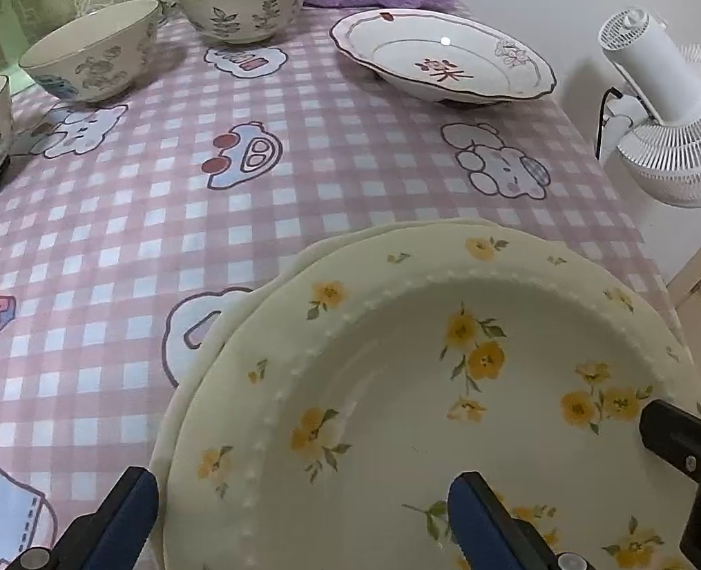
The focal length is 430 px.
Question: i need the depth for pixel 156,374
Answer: It's 16.3 cm away.

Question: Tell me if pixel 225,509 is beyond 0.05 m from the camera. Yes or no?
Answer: yes

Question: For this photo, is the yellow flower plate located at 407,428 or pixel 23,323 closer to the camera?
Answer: Looks like the yellow flower plate located at 407,428.

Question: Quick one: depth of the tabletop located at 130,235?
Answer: Estimated at 20.7 cm.

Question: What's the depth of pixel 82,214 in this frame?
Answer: It's about 21.8 cm away.

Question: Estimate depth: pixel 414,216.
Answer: It's about 21.9 cm away.

